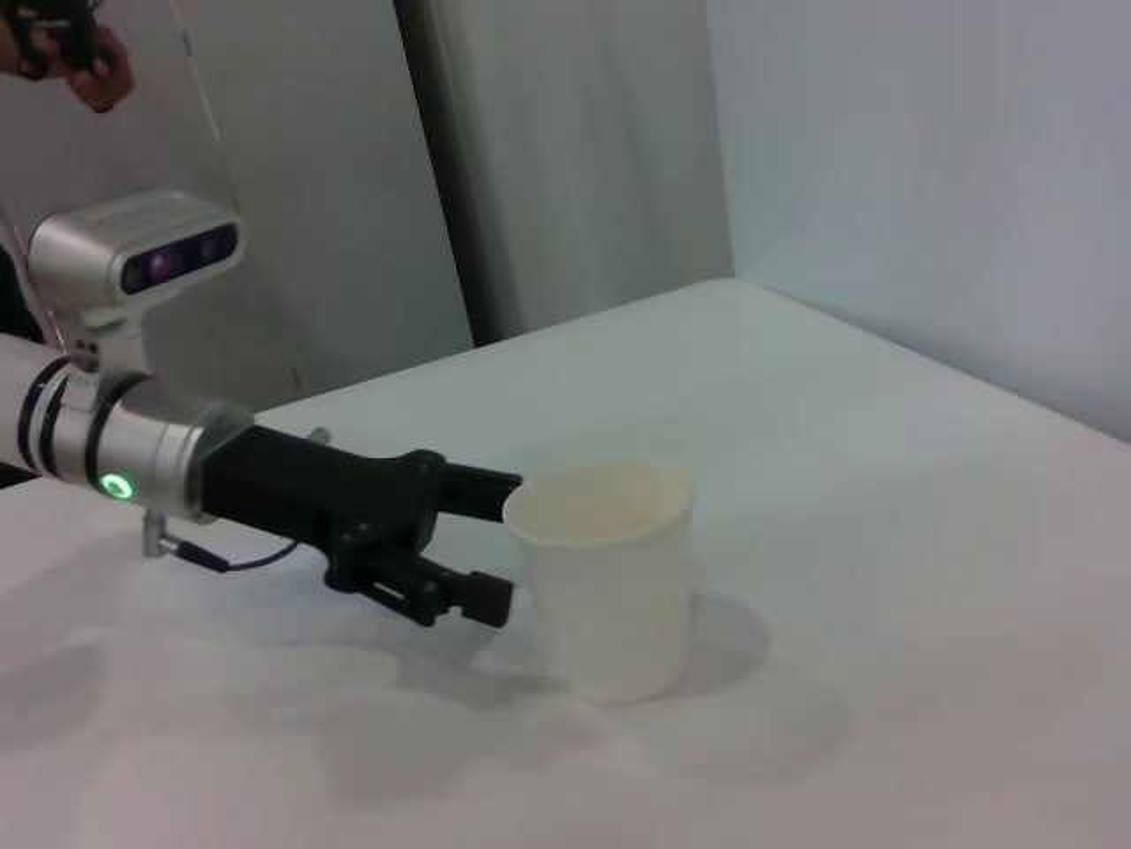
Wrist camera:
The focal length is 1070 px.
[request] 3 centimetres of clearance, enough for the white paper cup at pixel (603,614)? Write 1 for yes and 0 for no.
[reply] 0
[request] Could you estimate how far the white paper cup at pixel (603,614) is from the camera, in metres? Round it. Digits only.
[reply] 0.41
